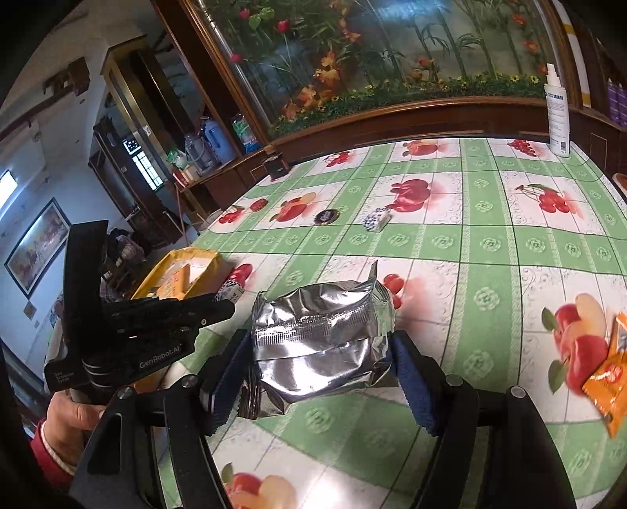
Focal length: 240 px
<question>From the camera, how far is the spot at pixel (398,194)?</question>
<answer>32.0cm from the camera.</answer>
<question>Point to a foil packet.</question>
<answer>(321,337)</answer>
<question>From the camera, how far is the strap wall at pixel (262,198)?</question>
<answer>I can't find the strap wall in this picture.</answer>
